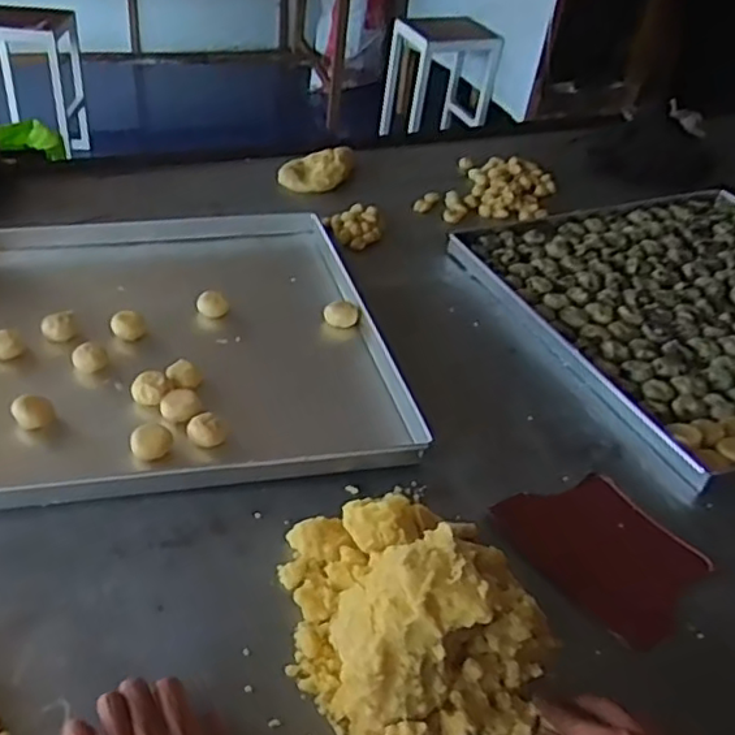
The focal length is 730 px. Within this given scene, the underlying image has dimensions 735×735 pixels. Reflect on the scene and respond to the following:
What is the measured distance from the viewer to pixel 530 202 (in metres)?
1.23

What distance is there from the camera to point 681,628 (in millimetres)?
642

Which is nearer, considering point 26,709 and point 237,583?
point 26,709

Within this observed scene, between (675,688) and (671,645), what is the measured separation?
3.4cm

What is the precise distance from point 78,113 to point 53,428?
7.426ft

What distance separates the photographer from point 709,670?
2.036 ft

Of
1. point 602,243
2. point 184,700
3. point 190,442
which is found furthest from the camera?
point 602,243

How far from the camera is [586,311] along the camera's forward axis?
38.88 inches

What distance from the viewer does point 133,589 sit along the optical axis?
585 mm

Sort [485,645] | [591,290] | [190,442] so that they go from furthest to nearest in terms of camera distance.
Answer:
[591,290] → [190,442] → [485,645]

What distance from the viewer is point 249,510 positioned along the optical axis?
2.201ft

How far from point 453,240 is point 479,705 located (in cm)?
68.8

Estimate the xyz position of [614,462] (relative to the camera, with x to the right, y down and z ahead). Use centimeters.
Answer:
(25.3, 10.3, 80.3)

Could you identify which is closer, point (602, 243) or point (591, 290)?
point (591, 290)

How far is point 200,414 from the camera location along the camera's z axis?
72.8 centimetres

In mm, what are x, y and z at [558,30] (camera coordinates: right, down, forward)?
(620, -1122, 2687)

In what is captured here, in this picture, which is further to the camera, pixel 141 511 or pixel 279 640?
pixel 141 511

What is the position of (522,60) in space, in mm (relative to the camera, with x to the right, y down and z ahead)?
(497, -1018, 2652)

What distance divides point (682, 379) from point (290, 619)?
548mm

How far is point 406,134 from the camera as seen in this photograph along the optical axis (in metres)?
2.86

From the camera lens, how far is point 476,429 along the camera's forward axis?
762 millimetres

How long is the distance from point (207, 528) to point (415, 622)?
0.750 ft

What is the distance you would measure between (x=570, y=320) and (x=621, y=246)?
229mm
